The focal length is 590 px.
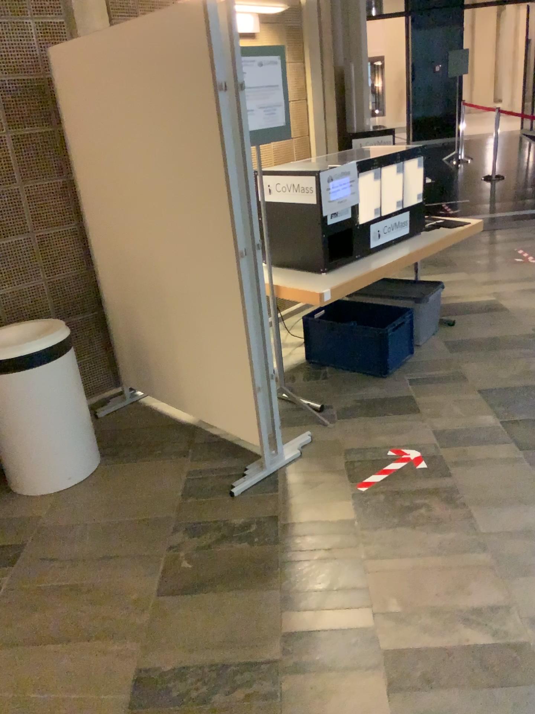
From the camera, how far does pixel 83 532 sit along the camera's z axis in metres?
2.48

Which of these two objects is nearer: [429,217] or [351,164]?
[351,164]

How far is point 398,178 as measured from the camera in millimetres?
3469

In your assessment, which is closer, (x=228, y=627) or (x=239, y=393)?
(x=228, y=627)

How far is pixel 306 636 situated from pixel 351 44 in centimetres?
457

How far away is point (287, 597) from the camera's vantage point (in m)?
2.03

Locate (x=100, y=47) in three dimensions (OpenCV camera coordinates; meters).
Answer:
(-0.72, -1.30, 2.55)

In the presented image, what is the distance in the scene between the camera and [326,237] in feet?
10.1

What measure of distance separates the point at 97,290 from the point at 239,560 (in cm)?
187

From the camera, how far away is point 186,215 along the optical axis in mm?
2492

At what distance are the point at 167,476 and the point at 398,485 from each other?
1079mm

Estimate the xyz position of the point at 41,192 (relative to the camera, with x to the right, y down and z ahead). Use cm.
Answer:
(-118, -82, 309)

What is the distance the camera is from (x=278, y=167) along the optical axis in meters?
3.04

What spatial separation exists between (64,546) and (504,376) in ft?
8.01

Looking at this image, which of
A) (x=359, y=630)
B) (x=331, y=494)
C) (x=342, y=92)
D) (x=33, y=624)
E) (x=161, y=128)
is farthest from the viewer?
(x=342, y=92)

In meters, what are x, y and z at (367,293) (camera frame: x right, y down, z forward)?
(0.69, -0.38, 4.01)

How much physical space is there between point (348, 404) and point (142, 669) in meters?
1.82

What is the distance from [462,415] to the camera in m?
3.03

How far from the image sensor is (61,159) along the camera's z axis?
3.13 metres

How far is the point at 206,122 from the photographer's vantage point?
2221mm

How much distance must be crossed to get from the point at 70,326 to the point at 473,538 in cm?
238

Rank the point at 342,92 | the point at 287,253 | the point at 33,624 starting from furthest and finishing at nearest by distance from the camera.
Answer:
the point at 342,92 > the point at 287,253 > the point at 33,624

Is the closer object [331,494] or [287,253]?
[331,494]
